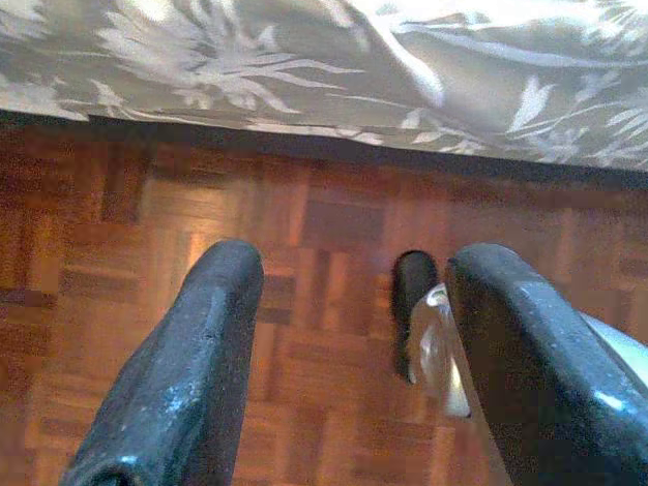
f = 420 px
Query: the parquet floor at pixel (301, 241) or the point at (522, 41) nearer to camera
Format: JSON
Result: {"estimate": "point at (522, 41)"}
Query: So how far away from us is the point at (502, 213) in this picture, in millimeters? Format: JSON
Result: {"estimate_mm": 675}
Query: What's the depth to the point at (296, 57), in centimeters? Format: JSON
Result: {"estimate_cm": 32.1}
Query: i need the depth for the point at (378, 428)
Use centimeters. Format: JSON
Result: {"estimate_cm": 67.7}
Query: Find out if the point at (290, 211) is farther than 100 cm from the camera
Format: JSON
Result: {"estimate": false}
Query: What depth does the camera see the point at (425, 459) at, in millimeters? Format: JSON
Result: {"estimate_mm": 678}
